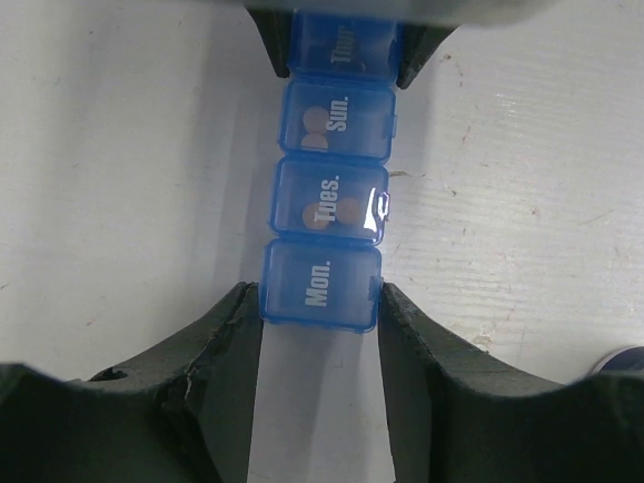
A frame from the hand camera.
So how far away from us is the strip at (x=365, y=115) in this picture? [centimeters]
~15.0 centimeters
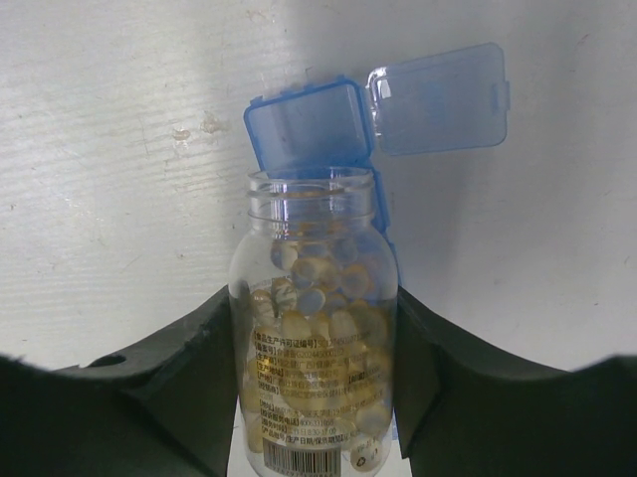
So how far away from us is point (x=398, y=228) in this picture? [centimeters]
~16.5 centimeters
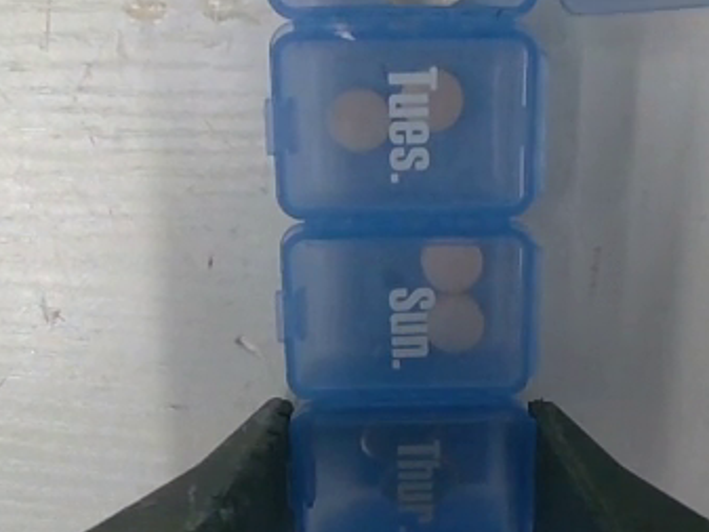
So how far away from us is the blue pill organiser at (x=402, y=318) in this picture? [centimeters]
~12.4 centimeters
